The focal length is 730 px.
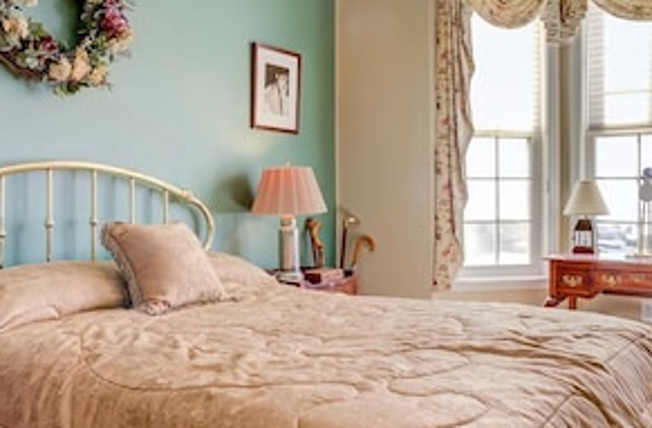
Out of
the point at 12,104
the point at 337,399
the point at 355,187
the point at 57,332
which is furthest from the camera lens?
the point at 355,187

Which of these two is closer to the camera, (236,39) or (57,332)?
(57,332)

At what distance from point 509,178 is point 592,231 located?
0.62 m

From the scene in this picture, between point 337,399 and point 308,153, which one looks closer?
point 337,399

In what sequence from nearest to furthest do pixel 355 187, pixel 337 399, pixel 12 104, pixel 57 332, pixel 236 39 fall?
pixel 337 399, pixel 57 332, pixel 12 104, pixel 236 39, pixel 355 187

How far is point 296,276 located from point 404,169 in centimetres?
111

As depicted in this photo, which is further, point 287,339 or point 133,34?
point 133,34

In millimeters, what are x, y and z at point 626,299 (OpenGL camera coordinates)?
(1868, -539, -4645)

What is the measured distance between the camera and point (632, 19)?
4.46 m

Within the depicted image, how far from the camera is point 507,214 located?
4800 mm

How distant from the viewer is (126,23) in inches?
125

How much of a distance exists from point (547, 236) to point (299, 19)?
82.1 inches

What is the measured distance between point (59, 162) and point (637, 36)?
3.48 m

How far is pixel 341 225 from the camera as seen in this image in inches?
191

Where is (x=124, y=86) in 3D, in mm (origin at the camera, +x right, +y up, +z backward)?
(-933, 585, -3377)

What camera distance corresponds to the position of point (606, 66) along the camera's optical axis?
15.4ft

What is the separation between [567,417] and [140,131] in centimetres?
252

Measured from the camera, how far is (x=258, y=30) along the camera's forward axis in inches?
166

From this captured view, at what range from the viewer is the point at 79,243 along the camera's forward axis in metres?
3.16

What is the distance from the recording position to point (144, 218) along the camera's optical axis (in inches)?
137

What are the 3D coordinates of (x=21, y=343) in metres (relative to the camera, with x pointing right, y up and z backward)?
(-0.86, -0.37, -2.01)

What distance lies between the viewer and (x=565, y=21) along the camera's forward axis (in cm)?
466

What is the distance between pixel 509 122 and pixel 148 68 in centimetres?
239
